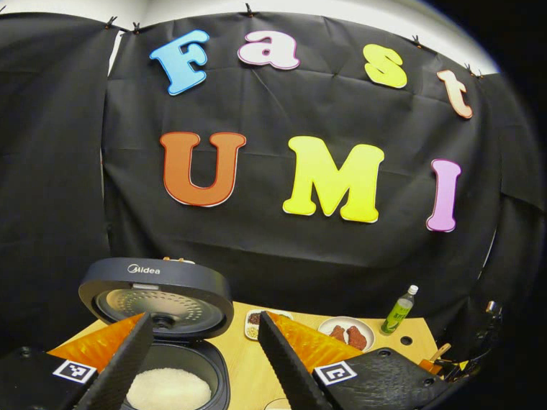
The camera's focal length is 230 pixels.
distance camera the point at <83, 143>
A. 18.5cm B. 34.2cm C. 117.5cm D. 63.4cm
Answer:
D.
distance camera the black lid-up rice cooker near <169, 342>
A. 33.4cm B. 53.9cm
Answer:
A.
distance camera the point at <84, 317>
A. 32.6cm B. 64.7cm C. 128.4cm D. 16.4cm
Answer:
B.
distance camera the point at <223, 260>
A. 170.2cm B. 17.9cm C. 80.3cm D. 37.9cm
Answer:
C.
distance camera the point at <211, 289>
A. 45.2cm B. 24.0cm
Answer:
B.
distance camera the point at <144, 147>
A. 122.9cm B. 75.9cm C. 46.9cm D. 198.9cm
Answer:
B.
